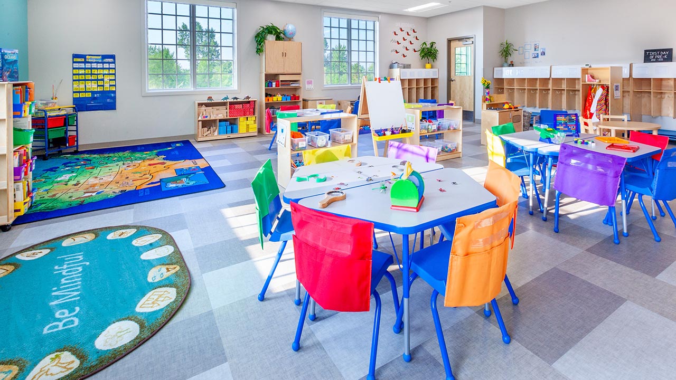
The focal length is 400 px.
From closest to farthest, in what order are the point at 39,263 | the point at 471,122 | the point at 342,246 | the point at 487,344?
the point at 342,246
the point at 487,344
the point at 39,263
the point at 471,122

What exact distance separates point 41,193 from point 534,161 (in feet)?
20.4

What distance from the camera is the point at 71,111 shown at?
8180 mm

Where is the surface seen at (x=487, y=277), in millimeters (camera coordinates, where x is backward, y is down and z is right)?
(-1972, 431, 734)

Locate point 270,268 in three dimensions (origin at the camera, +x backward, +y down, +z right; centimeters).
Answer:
(-327, 64, -55)

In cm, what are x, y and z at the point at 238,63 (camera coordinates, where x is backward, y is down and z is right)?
(-989, -311, -245)

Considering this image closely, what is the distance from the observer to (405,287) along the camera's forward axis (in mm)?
2209

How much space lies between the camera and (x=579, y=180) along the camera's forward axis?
3693mm

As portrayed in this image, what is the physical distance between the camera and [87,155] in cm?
766

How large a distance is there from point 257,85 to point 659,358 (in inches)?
381

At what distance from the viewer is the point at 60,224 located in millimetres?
4242

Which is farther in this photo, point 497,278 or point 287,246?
point 287,246

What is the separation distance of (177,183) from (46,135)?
3360mm

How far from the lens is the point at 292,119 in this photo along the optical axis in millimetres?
5309

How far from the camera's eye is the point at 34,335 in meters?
2.39

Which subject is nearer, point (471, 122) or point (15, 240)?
point (15, 240)

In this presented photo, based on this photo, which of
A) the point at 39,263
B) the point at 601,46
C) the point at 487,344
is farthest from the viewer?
the point at 601,46

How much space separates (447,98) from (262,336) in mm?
11825

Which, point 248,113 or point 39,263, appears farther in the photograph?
point 248,113

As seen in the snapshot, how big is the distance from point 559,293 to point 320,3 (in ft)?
32.0

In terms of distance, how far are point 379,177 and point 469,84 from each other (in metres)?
10.3

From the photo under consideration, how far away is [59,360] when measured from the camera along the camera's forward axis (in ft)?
7.18

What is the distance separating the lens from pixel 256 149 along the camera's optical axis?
8383 mm
